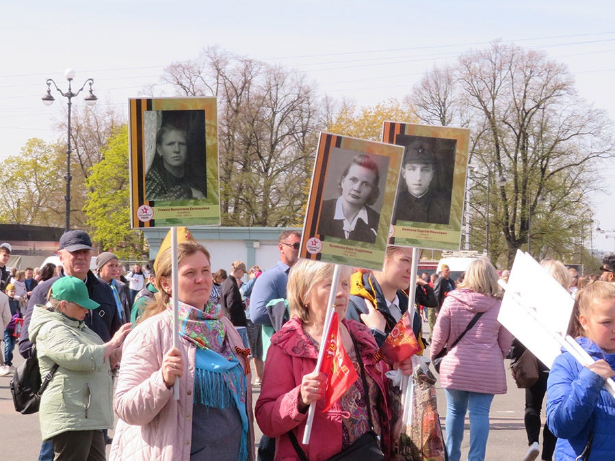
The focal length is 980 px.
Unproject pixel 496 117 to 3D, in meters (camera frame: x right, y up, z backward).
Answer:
(10.01, 6.00, -51.64)

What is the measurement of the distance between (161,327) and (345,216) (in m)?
1.02

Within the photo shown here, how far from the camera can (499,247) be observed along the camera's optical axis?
5292cm

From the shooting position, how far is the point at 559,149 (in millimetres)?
51439

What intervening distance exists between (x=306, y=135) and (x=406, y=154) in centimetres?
4959

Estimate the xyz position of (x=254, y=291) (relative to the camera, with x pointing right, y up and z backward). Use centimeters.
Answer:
(-46, -53, -849)

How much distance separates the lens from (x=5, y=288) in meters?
17.0

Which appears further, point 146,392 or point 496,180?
point 496,180

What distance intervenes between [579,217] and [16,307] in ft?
129

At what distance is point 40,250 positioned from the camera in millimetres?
50689

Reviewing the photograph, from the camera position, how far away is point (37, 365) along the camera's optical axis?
20.1ft

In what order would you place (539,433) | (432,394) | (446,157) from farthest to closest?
(539,433), (446,157), (432,394)

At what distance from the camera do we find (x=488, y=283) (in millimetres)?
7650

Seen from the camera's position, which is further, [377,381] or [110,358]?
[110,358]

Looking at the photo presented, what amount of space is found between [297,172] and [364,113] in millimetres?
5051

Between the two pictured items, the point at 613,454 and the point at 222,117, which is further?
the point at 222,117

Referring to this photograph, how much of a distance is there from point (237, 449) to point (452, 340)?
365 cm

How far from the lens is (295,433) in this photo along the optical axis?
4309mm

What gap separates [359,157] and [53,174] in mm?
61252

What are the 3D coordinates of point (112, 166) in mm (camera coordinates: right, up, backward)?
(-11265, 3697, -56396)

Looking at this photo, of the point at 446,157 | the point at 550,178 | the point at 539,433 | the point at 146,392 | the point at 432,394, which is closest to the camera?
the point at 146,392

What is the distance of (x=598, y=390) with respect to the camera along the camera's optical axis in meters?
4.06

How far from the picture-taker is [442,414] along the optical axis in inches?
439
